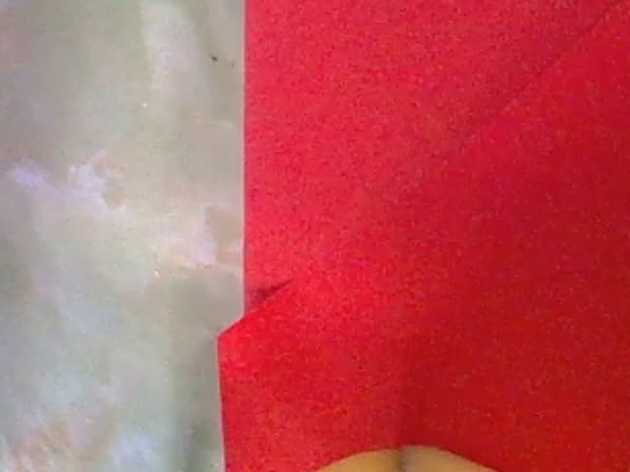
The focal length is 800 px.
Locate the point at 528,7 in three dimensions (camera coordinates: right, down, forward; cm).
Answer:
(1.8, -1.9, 6.4)

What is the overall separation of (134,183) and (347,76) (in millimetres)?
53

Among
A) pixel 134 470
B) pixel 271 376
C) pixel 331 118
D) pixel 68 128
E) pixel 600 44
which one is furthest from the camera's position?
pixel 134 470

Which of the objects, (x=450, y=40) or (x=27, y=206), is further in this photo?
(x=27, y=206)

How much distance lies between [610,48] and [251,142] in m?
0.049

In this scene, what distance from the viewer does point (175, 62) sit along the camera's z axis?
0.106 m

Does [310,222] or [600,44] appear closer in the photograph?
[600,44]

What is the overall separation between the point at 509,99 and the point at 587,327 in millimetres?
21

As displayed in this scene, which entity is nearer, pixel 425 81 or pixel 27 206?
pixel 425 81

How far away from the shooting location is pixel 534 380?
75 millimetres

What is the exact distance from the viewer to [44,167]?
0.146 m

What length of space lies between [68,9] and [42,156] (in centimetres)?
3.2

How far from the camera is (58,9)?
4.94 inches

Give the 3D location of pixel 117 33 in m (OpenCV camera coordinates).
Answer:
(-0.028, -0.029, 0.115)

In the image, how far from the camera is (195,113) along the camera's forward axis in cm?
10.7

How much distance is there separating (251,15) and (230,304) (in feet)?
0.138

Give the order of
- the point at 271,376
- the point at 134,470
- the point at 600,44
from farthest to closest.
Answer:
the point at 134,470, the point at 271,376, the point at 600,44

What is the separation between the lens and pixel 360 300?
89 millimetres

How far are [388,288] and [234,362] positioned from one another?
34 millimetres

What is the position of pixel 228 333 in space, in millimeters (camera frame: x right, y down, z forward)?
(-11, 13, 110)

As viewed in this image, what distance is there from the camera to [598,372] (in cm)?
6.9

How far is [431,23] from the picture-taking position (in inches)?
2.81

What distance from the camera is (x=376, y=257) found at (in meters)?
0.085
